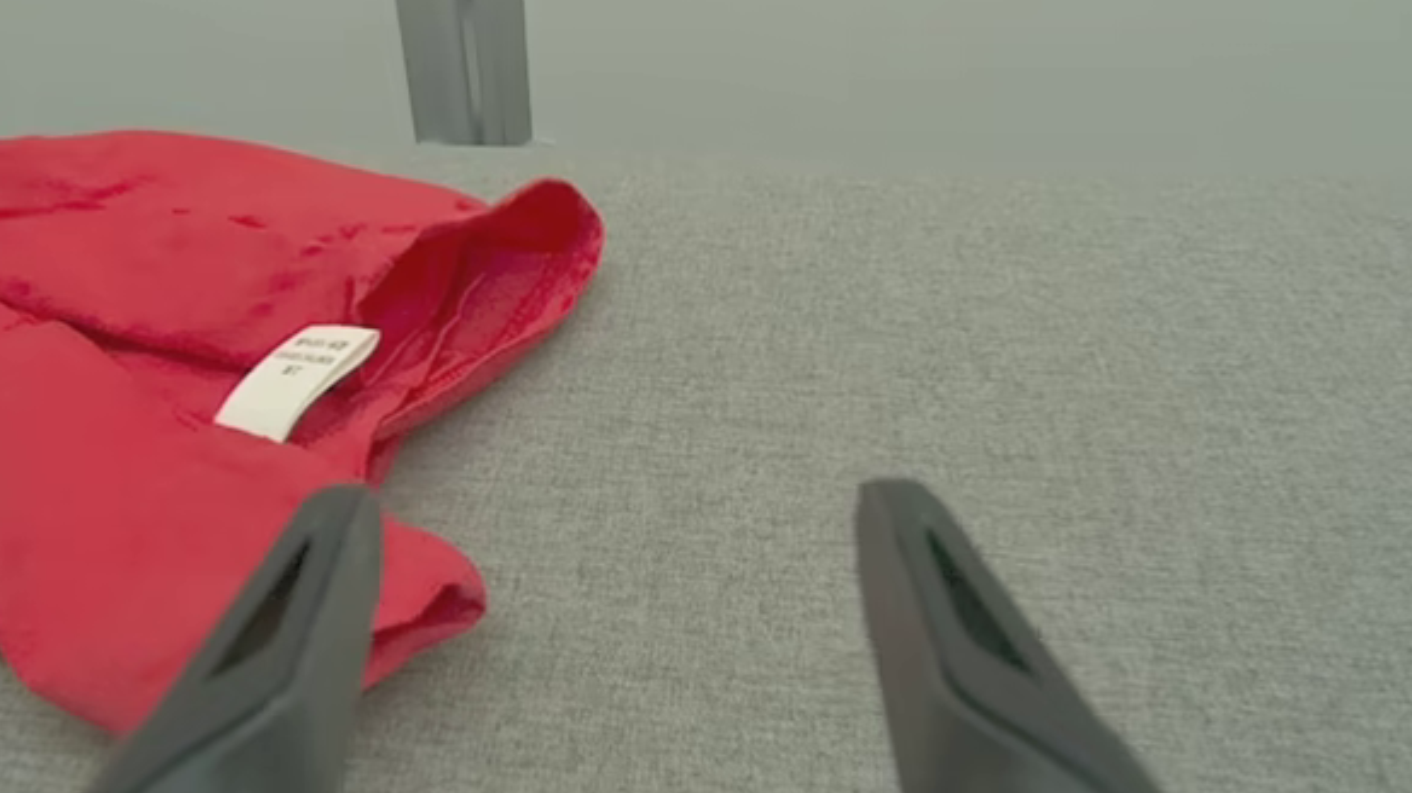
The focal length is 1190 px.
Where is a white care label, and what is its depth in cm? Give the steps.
Position in the image: (332, 349)
Opposite edges: (244, 429), (346, 326)
Size in the image = √((346 − 244)² + (429 − 326)²) = 145 px
True size ≈ 3.0 cm
Depth = focal length × true size ÷ size in the image = 1190 × 3.0 ÷ 145 = 24.6 cm
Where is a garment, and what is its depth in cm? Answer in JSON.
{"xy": [42, 288], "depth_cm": 30.3}
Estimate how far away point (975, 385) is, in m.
0.285
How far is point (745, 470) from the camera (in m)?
0.260
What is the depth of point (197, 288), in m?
0.286
